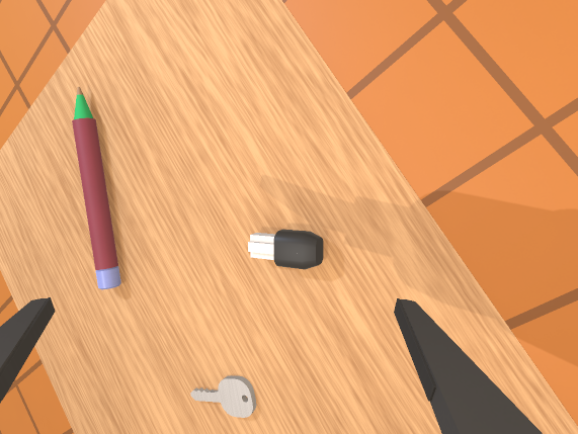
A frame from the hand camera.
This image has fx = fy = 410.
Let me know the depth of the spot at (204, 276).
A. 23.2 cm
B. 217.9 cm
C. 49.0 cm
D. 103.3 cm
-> A.
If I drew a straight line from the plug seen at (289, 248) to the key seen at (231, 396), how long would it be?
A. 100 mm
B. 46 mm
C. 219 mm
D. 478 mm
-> A.
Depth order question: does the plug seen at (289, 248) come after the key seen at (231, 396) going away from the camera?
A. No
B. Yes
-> A.
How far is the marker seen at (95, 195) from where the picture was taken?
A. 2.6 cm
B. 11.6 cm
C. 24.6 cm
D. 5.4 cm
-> C.
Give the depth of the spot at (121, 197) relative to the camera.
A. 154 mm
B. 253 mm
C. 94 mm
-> B.
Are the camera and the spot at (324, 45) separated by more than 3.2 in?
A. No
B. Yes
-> B.
